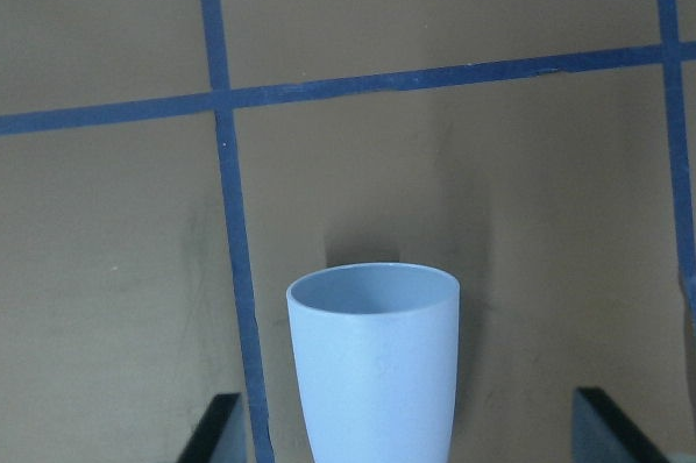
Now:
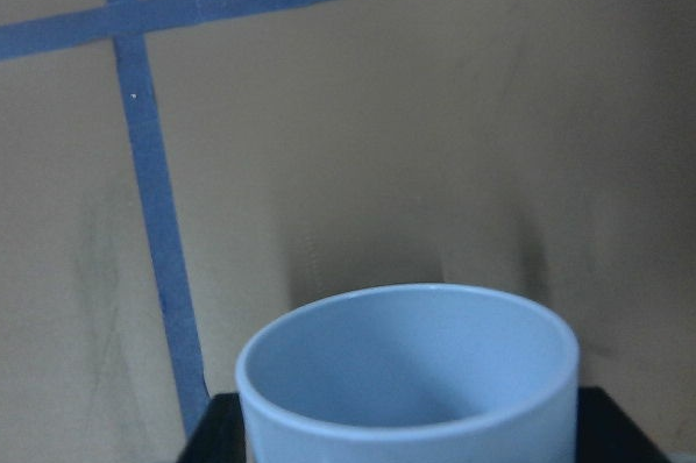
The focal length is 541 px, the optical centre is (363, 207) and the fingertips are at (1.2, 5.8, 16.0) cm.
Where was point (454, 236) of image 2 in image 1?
[407, 236]
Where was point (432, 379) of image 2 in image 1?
[389, 308]
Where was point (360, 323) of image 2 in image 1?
[351, 285]
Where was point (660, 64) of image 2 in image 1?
[529, 140]
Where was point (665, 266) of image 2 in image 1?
[530, 258]
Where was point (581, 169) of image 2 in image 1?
[482, 199]
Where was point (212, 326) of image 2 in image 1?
[262, 283]
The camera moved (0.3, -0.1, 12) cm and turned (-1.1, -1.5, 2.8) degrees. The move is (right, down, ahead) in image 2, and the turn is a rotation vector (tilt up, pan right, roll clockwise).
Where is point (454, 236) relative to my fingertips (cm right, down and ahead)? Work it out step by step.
In image 1: (407, 236)
Lens distortion: small
Without the rotation = (407, 236) rotated by (1.1, 1.5, -2.8) degrees = (422, 223)
Disparity in x = 422 - 454 = -32 px
Pixels from centre = 422 - 363 = 59 px
Depth = (focal length * move right - pixels from centre * move ahead) / disparity = (541 * 0.3 - 59 * 12) / (-32) = (162.3 - 708) / (-32) = -545.7 / (-32) = 17.1 cm
Right of the camera = (x - centre x) * depth / focal length = (454 - 363) * 17.1 / 541 = 2.9 cm
Down from the camera = (y - centre y) * depth / focal length = (236 - 207) * 17.1 / 541 = 0.9 cm
Offset = (right, down, depth) - fingertips = (2.9, 0.9, 17.1) - (1.2, 5.8, 16.0) = (1.7, -4.9, 1.1) cm
Between the fingers? no
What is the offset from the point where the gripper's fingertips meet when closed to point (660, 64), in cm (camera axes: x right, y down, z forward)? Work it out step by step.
In image 1: (529, 140)
Lens distortion: small
Without the rotation = (529, 140) rotated by (1.1, 1.5, -2.8) degrees = (541, 120)
Disparity in x = 541 - 660 = -119 px
Pixels from centre = 541 - 363 = 178 px
Depth = (focal length * move right - pixels from centre * move ahead) / disparity = (541 * 0.3 - 178 * 12) / (-119) = (162.3 - 2136) / (-119) = -1973.7 / (-119) = 16.6 cm
Right of the camera = (x - centre x) * depth / focal length = (660 - 363) * 16.6 / 541 = 9.1 cm
Down from the camera = (y - centre y) * depth / focal length = (64 - 207) * 16.6 / 541 = -4.4 cm
Offset = (right, down, depth) - fingertips = (9.1, -4.4, 16.6) - (1.2, 5.8, 16.0) = (7.9, -10.2, 0.6) cm
Between the fingers? no
